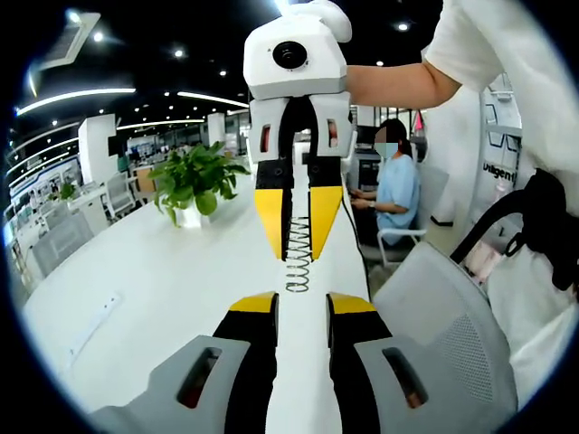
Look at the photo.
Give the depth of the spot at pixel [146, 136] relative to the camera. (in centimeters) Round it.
Approx. 460 cm.

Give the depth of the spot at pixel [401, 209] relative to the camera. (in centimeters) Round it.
Approx. 95 cm.

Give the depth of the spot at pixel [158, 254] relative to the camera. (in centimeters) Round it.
Approx. 47 cm.

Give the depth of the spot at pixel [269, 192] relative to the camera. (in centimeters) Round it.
Approx. 13 cm.

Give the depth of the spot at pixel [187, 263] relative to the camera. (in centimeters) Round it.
Approx. 45 cm.

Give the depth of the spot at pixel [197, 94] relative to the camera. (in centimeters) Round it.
Approx. 408 cm.

